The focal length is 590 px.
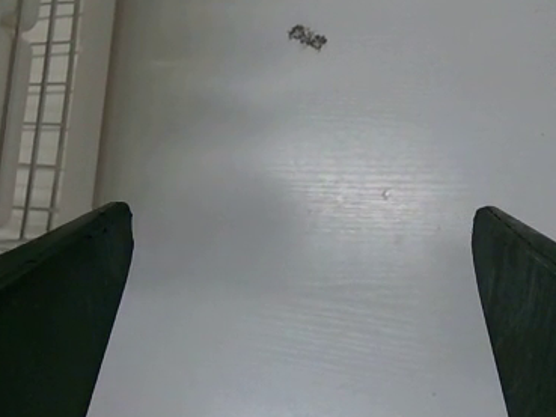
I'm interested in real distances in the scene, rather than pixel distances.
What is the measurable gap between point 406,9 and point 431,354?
21.9 cm

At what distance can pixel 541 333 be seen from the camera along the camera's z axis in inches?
3.99

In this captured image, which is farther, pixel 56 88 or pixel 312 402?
pixel 56 88

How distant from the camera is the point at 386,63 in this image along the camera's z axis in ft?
1.24

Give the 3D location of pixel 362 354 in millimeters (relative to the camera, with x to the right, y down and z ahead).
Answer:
(54, 91, 381)

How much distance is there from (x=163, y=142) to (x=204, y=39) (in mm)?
82

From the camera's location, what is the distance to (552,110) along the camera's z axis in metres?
0.34

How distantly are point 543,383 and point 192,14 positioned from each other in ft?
1.31

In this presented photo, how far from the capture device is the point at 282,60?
409mm

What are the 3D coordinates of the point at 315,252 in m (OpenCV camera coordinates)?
(0.025, 0.028, 0.396)

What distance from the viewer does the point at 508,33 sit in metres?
0.35

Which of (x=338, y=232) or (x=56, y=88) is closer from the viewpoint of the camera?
(x=338, y=232)

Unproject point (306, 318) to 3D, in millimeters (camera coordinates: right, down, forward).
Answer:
(19, 71, 397)

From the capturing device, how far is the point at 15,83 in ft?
1.21

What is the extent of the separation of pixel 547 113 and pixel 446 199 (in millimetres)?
79

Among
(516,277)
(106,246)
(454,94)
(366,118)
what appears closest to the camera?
(516,277)

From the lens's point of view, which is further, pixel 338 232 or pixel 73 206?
pixel 73 206

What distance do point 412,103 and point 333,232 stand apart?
9.8 cm

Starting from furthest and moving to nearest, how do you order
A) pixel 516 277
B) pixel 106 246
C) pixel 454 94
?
pixel 454 94 > pixel 106 246 > pixel 516 277

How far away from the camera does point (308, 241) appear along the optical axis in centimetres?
39.8

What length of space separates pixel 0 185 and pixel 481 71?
30.2cm

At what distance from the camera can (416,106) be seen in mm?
370

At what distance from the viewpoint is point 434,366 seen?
36.2 centimetres
